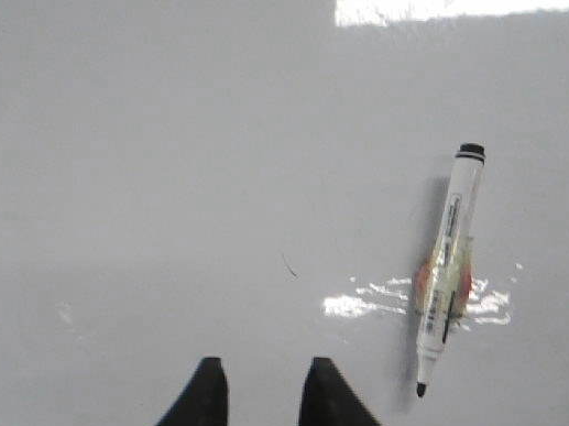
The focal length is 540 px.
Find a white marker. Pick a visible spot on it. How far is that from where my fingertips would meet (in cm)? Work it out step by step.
Where the fingertips would meet: at (265, 396), depth ≈ 11.6 cm
White marker: at (453, 236), depth ≈ 30.0 cm
Ahead = object depth - fingertip depth = 30.0 - 11.6 = 18.4 cm
Right of the fingertips ≈ 10.4 cm
Down from the fingertips ≈ -3.6 cm
Distance = √(ahead² + right² + down²) = √(18.4² + 10.4² + (-3.6)²) = 21.4 cm
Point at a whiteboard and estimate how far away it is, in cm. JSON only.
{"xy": [160, 186], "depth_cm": 32.4}
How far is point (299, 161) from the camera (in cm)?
32.4
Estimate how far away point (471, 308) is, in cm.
31.3
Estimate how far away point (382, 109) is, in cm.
32.8
